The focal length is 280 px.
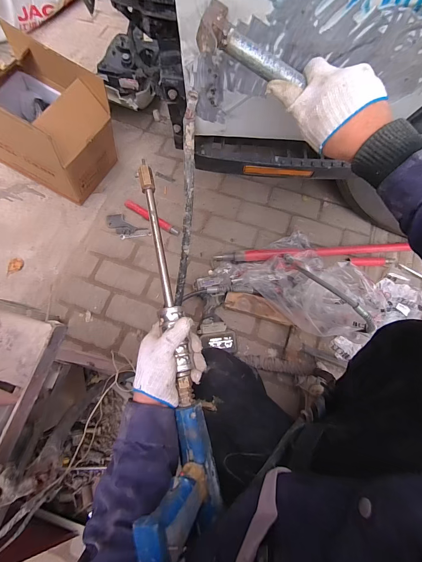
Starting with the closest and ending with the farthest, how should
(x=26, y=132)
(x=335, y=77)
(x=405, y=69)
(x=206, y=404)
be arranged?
(x=335, y=77)
(x=405, y=69)
(x=206, y=404)
(x=26, y=132)

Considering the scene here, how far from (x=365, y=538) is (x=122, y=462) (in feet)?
0.909

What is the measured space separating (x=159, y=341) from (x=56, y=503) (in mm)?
580

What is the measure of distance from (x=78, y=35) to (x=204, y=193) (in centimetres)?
115.3

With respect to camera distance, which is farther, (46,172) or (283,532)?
(46,172)

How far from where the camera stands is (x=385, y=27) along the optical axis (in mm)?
363

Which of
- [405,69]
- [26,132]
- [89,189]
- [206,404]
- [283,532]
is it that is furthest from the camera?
[89,189]

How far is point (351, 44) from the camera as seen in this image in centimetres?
38.4

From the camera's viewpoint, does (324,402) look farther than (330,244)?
No

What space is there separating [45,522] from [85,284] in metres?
0.640

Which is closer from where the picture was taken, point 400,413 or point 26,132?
point 400,413

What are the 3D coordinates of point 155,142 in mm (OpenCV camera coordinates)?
(-236, -589, 1188)

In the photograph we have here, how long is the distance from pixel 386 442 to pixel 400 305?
2.100ft

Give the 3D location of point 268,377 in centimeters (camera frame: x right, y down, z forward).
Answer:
(18.1, 30.2, 87.5)

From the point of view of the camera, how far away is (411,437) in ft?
1.334

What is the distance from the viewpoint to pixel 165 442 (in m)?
0.393

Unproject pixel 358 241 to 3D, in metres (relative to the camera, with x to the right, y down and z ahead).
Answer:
(0.531, -0.142, 1.011)

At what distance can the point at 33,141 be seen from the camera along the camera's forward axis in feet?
2.558

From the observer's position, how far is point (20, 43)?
0.833m

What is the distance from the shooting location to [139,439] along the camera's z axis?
1.223ft

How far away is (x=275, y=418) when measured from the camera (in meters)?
0.563

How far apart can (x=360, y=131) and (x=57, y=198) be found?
105.8 cm

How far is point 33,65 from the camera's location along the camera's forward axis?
0.923 metres
